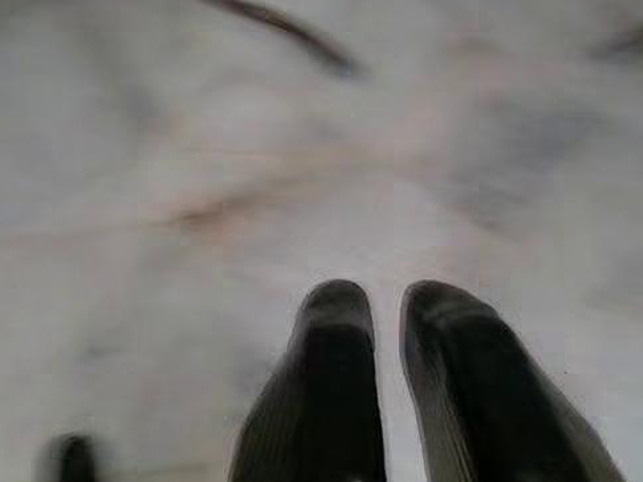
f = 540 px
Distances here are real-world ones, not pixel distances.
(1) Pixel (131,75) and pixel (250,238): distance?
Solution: about 327 millimeters
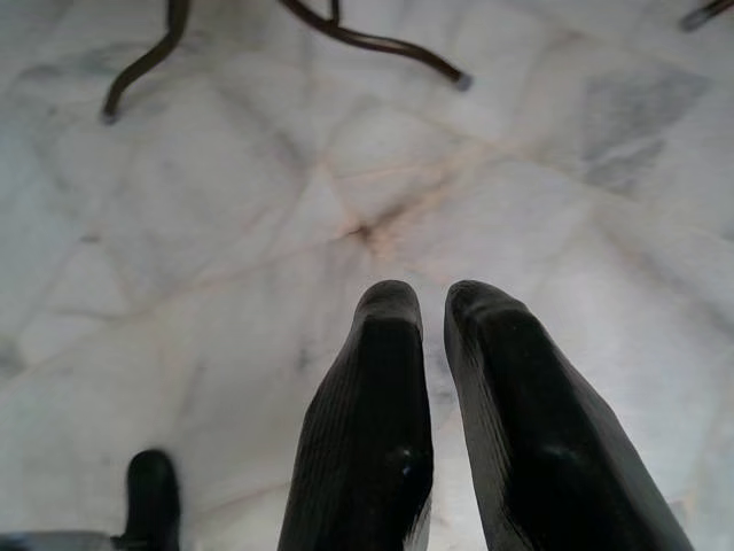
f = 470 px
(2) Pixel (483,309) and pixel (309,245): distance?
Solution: about 665 millimeters
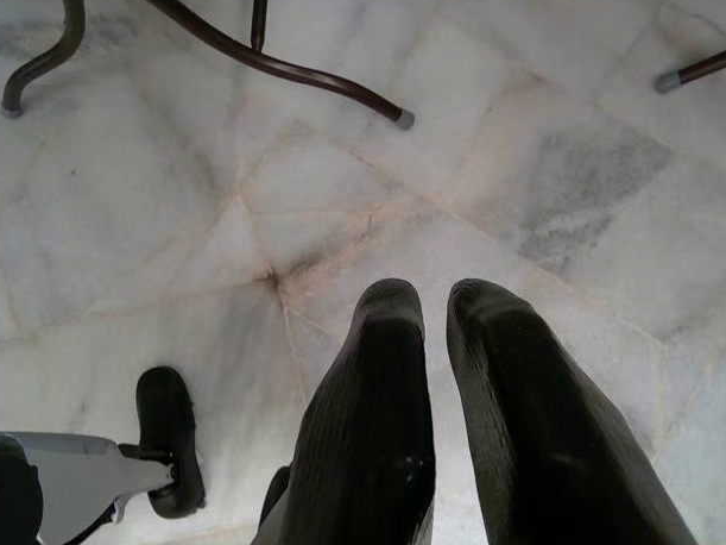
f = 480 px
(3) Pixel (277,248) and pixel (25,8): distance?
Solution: about 637 millimeters
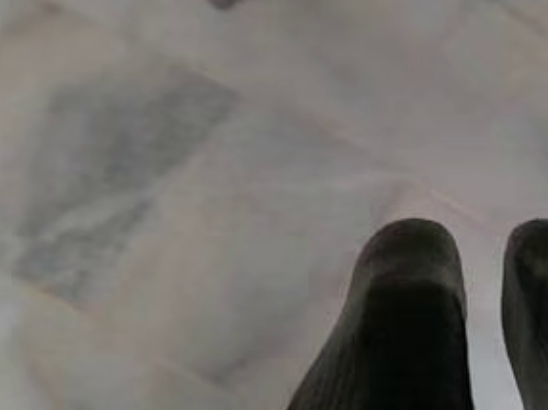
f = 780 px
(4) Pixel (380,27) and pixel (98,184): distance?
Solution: about 311 millimeters
